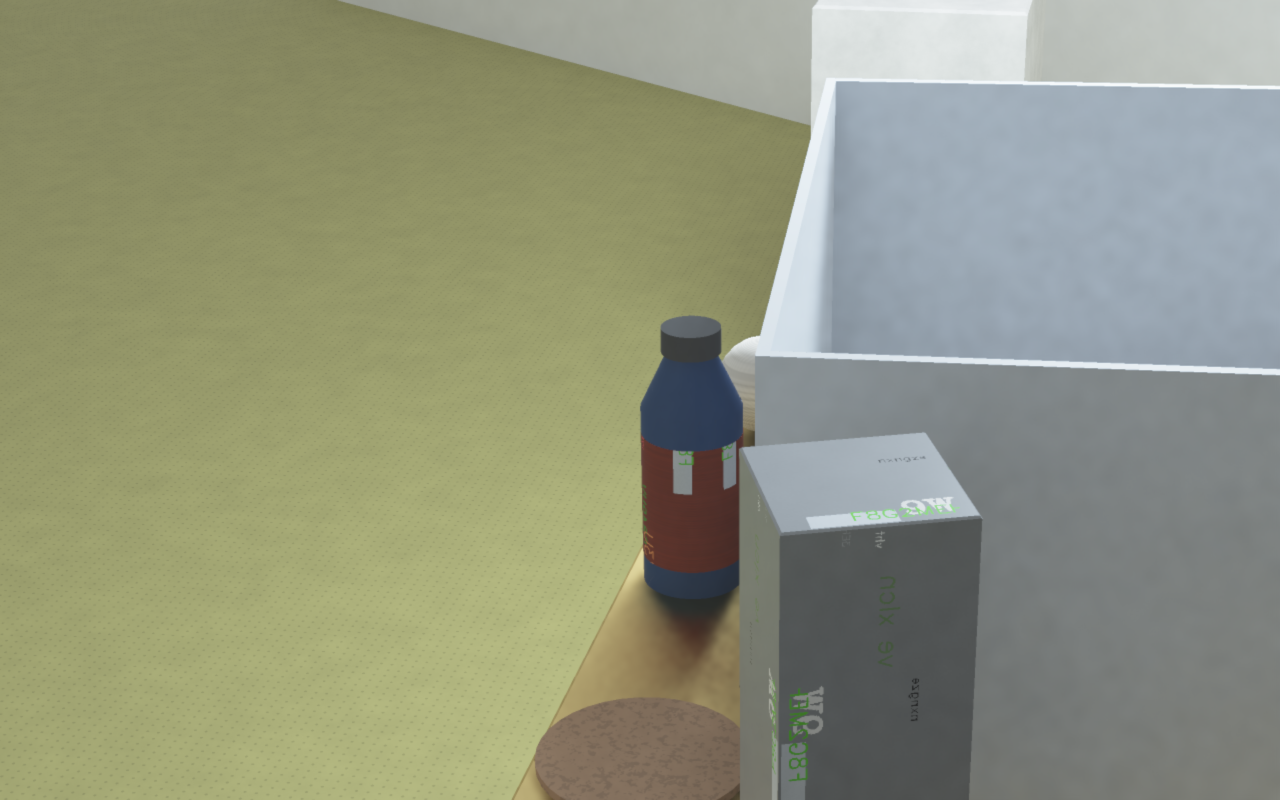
(1) Kindly provide the distance between the coaster located at (640,752) and the bottle located at (691,465).
1. 29.8 cm 2. 16.6 cm
Solution: 2
(2) Kindly provide the distance between the spot at (644,374) and the spot at (49,678).
1. 115.1 cm 2. 66.4 cm
Solution: 1
(3) Kindly provide the distance between the spot at (713,351) and the spot at (123,125).
1. 187.3 cm 2. 271.5 cm 3. 393.7 cm
Solution: 3
